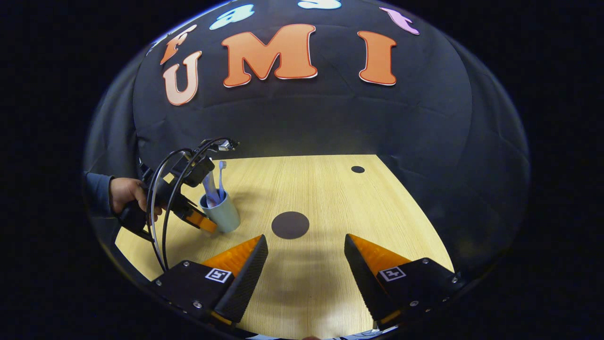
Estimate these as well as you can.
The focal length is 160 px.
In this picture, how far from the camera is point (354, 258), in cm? about 10.8 cm
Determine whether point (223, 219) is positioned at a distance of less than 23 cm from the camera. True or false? false
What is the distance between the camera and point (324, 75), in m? about 0.433 m
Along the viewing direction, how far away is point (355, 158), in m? about 0.626 m
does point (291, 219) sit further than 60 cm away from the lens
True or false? false
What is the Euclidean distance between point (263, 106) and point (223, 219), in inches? about 19.1 in
